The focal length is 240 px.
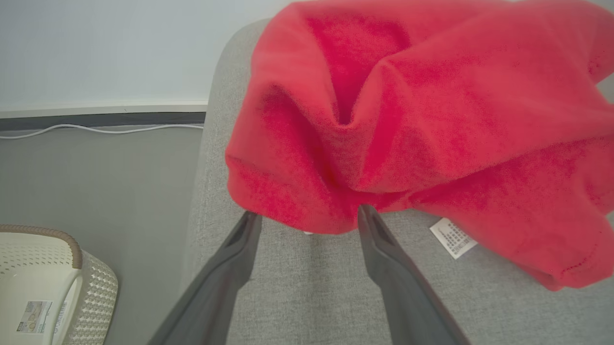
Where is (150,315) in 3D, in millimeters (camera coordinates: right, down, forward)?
(-273, 249, 405)

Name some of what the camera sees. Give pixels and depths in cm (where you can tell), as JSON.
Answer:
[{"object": "seat", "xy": [306, 288], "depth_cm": 12.6}, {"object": "clothing", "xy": [408, 119]}]

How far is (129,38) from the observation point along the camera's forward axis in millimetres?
476

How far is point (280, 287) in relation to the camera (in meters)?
0.127

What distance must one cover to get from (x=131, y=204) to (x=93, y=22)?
1.213ft

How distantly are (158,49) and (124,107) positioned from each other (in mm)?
218

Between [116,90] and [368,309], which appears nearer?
[368,309]

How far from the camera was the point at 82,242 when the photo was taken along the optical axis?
1.485 ft

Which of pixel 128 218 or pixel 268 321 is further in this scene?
pixel 128 218

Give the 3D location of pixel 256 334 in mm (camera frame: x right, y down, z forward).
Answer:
(-25, 81, 118)

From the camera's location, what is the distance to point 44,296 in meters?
0.388

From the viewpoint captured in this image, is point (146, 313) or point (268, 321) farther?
point (146, 313)

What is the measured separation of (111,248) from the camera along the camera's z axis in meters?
0.453

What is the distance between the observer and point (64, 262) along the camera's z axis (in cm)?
40.7

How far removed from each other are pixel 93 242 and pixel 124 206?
0.278 feet

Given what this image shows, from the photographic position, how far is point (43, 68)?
0.500 meters

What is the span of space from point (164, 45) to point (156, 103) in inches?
7.00

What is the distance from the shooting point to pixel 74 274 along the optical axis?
1.142ft
